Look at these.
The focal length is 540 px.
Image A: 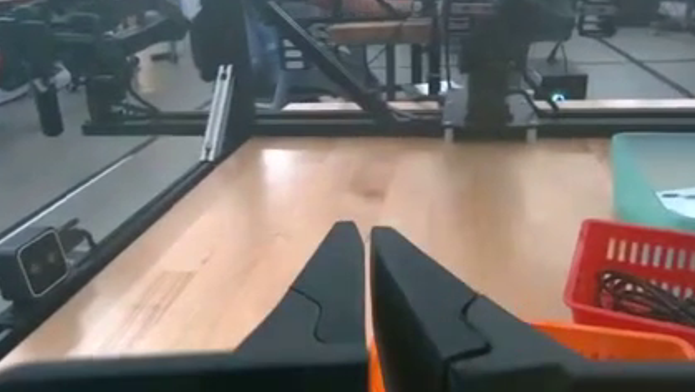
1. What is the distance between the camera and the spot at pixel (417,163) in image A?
666 millimetres
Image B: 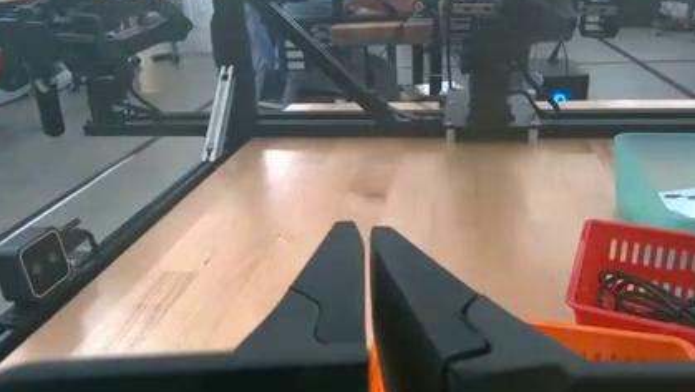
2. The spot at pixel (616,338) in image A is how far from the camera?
278 millimetres
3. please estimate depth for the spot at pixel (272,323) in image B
66 millimetres
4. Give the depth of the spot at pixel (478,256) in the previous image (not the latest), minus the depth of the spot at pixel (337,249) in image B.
372 millimetres
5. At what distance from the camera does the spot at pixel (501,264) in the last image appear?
450 millimetres
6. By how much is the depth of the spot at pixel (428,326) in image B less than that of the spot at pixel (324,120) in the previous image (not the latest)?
724 millimetres
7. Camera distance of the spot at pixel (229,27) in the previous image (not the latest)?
752 millimetres
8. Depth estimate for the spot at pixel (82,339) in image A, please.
384 millimetres
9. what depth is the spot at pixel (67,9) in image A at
748 millimetres
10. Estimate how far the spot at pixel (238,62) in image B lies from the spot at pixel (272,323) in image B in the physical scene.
750 millimetres
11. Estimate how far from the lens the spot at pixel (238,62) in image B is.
770 millimetres
